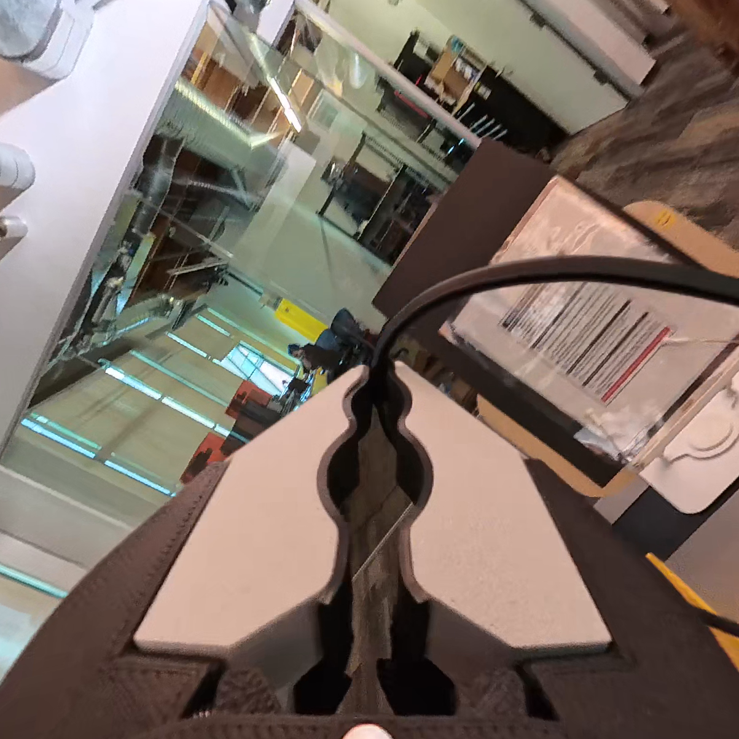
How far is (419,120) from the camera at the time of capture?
4.792m

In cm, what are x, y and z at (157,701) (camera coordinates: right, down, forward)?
(-2.5, 3.9, 5.5)

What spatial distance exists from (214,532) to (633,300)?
655 mm

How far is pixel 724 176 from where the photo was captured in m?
2.312

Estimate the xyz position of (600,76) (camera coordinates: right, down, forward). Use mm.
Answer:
(1765, -2193, 3940)

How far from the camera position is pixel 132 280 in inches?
179.20

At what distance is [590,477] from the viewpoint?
0.645m

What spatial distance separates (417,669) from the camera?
0.736m

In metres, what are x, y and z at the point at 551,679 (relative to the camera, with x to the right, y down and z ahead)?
(0.022, 0.038, 0.056)

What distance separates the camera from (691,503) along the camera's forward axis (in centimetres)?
67.0

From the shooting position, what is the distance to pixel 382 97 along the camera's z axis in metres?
4.559

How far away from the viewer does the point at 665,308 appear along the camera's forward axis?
60.9 centimetres

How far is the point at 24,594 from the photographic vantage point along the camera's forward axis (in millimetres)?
2868
